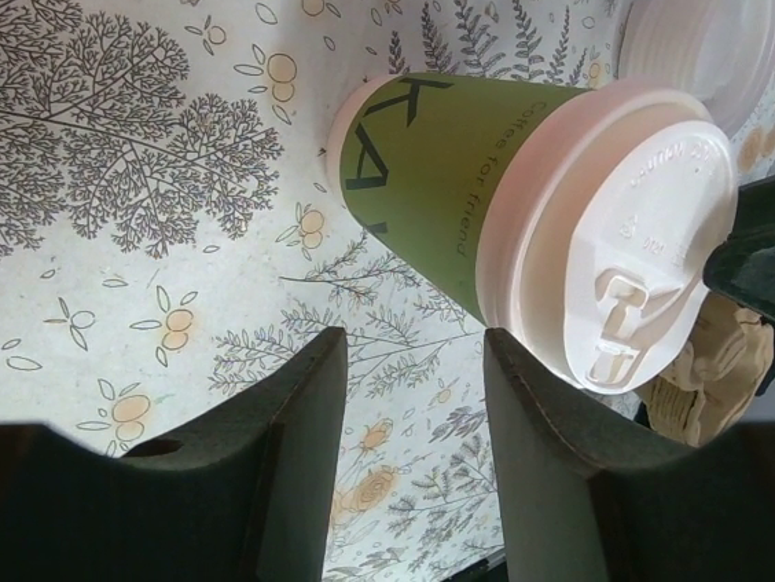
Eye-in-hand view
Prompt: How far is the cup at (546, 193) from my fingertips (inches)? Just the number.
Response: 1.8

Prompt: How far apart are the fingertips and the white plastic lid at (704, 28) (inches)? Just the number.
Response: 8.9

